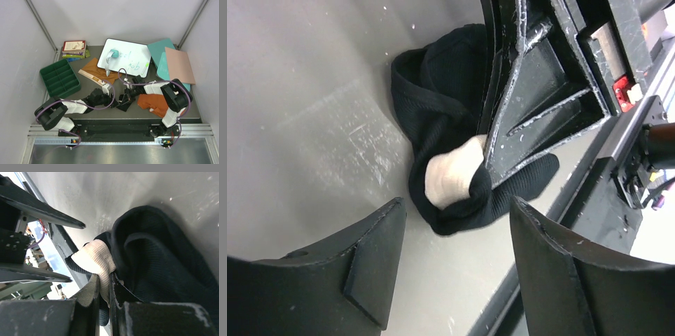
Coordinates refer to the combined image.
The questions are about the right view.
Measured at the fingertips, my distance to the black underwear at <440, 105> is 6 cm.
